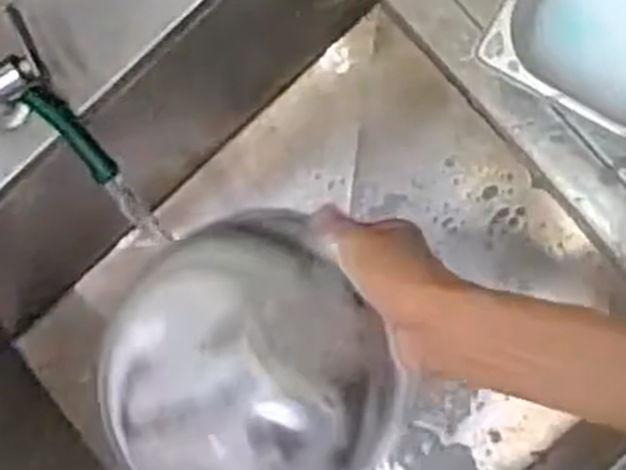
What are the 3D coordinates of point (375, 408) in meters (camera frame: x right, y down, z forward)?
(0.037, 0.097, 0.527)

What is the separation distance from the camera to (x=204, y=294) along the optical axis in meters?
0.515

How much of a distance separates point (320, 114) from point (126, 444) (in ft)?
1.954

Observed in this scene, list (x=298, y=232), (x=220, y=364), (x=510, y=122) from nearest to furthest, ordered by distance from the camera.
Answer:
(x=220, y=364), (x=298, y=232), (x=510, y=122)

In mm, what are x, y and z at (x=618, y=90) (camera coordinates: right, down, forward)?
(223, -105, 650)

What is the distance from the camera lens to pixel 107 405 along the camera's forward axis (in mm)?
540

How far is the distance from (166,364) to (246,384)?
0.144 feet

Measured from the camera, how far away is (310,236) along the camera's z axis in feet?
1.828

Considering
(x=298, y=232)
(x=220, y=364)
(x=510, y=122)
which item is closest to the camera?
(x=220, y=364)

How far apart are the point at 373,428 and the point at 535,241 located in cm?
54.0

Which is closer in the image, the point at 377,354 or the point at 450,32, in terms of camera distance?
the point at 377,354

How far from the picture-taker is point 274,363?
0.495 m

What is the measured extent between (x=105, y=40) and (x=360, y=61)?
32.3 centimetres

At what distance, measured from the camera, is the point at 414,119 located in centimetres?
103.4

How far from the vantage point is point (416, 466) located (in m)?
1.050

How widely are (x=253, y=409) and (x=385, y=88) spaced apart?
60.0 cm

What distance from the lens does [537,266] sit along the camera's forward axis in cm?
101.5

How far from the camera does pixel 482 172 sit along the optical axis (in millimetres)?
1023

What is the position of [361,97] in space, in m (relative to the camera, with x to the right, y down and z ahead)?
(0.058, -0.156, 1.047)

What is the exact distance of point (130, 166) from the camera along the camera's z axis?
3.398ft

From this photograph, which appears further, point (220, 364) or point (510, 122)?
point (510, 122)

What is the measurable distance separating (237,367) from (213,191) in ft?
1.963

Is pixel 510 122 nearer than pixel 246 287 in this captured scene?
No
